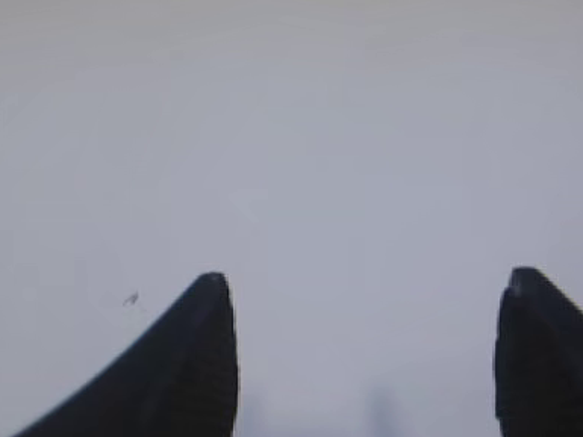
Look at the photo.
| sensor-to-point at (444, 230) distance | 37.3 centimetres |
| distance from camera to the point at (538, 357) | 9.6 centimetres |
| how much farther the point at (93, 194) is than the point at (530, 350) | 31.4 centimetres |
